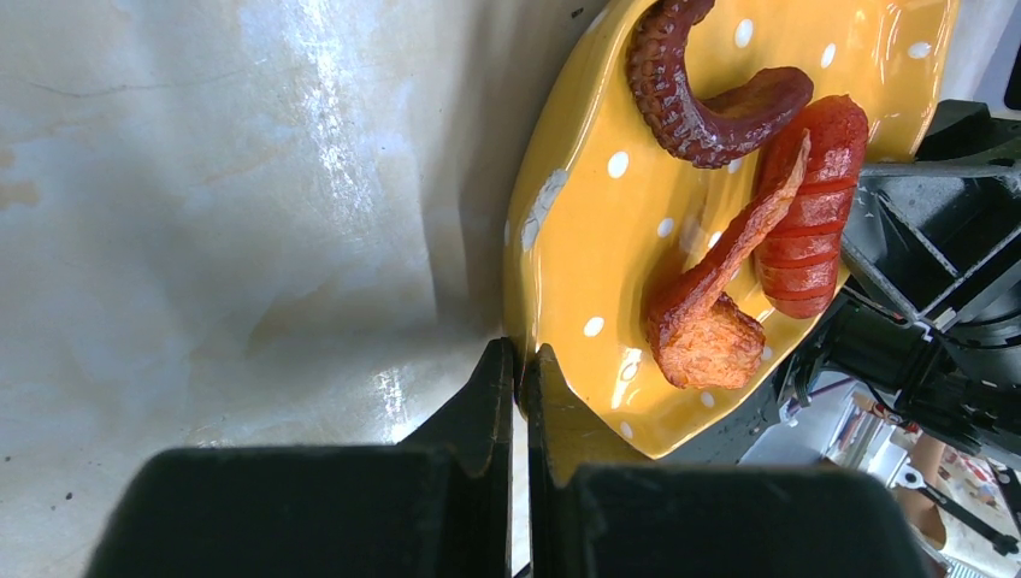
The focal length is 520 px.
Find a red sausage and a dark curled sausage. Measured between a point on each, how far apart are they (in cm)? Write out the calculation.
Red sausage: pixel (798, 249), depth ≈ 18.6 cm
Dark curled sausage: pixel (707, 131), depth ≈ 13.2 cm
Gap across the image ≈ 5.9 cm
Depth gap = 18.6 - 13.2 = 5.4 cm
Straight-line distance = √(gap across the image² + depth gap²) = √(5.9² + 5.4²) = 8.0 cm
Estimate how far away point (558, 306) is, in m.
0.149
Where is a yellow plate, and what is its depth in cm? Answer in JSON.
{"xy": [614, 205], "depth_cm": 14.8}
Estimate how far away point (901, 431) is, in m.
1.270
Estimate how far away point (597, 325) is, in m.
0.168
